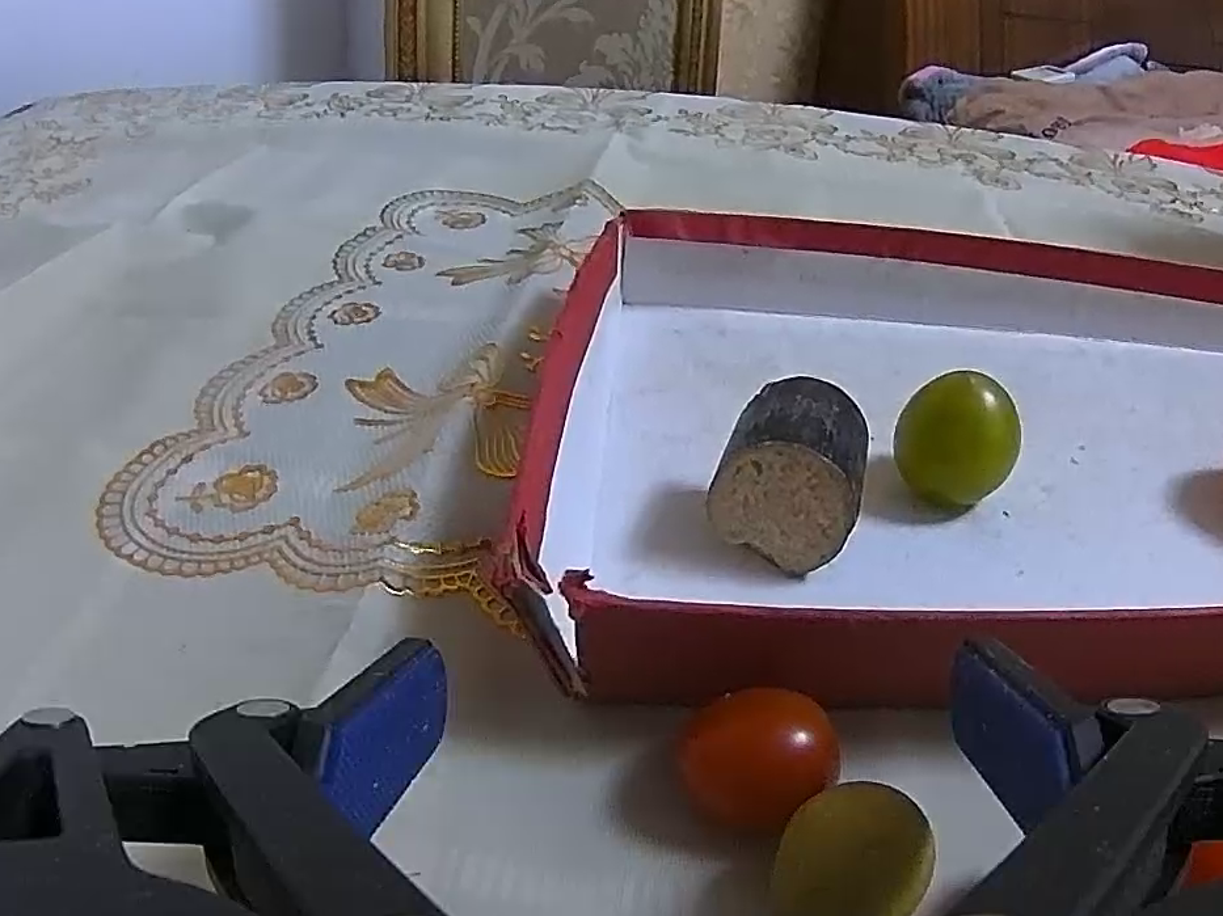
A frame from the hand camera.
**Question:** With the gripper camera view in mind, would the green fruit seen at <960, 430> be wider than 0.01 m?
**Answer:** Yes.

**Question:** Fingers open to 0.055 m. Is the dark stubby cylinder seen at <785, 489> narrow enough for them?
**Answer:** Yes.

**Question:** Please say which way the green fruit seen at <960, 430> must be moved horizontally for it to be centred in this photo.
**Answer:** left

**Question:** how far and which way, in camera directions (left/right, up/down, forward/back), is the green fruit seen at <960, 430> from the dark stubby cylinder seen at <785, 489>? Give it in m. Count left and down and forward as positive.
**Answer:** -0.046, -0.013, 0.026

